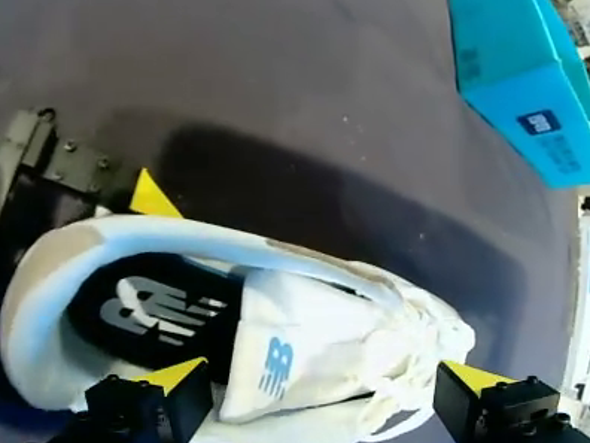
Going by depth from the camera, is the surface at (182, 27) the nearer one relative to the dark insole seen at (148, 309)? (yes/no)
no
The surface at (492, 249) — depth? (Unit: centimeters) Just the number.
33.3
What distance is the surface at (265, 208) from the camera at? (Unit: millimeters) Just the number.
206
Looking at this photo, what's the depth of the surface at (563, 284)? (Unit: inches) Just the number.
19.7
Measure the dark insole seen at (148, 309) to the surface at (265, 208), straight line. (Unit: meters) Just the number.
0.102
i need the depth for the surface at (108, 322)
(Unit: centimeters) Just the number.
12.4
